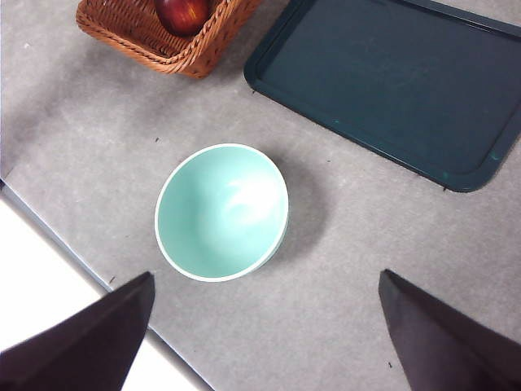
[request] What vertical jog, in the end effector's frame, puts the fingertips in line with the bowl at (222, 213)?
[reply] Down 7.8 cm.
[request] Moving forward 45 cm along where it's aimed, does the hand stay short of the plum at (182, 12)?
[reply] No.
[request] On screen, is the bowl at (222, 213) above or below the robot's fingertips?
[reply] Above.
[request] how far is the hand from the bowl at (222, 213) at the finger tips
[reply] 24.7 cm.
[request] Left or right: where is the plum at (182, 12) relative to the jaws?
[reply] Left.
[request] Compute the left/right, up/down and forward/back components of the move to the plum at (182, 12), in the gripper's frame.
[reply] Left 9.3 cm, up 11.2 cm, forward 34.8 cm.
